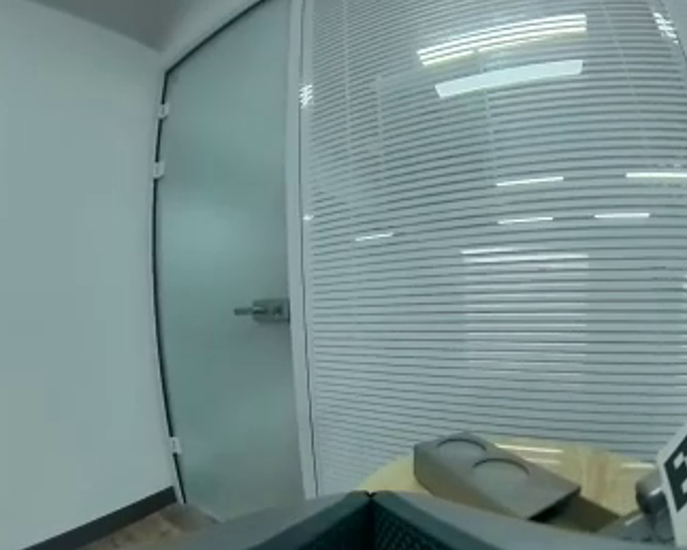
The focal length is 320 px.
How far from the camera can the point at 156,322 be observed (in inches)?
56.07

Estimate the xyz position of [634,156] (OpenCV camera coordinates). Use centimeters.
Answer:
(63.3, -28.6, 55.2)

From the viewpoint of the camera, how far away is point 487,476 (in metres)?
0.36

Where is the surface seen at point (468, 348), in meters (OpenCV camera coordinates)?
(0.296, 0.170, 0.714)

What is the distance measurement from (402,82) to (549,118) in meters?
0.41

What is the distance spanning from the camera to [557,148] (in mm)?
643

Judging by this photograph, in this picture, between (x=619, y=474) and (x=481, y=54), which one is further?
(x=481, y=54)

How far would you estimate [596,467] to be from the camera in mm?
435

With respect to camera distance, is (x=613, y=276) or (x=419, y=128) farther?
(x=419, y=128)

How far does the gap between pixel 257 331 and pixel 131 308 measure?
751mm

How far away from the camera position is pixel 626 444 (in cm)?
49.9

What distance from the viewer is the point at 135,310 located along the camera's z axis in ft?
4.47

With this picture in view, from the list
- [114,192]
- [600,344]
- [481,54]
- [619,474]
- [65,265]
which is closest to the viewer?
[619,474]

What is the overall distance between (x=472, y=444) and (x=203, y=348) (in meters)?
1.10

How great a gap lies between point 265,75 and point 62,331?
1292mm

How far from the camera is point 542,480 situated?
326 millimetres

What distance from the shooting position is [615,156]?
0.57 m

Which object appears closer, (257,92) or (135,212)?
(257,92)

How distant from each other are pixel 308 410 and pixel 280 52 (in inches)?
49.53

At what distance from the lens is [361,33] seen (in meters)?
0.93

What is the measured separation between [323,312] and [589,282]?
2.249 ft

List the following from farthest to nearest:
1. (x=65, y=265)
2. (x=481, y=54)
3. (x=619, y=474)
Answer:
(x=65, y=265) > (x=481, y=54) > (x=619, y=474)

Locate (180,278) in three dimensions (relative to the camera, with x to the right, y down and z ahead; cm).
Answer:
(-71.2, 0.1, 133.3)
